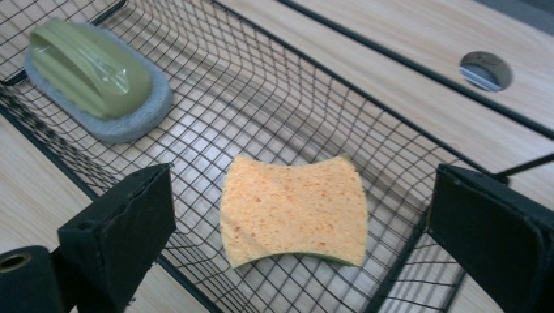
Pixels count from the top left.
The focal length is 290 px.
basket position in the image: (275, 91)
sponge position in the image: (294, 210)
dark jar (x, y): not found
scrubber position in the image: (94, 74)
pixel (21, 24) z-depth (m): 0.30
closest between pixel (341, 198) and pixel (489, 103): pixel (489, 103)
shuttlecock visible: false
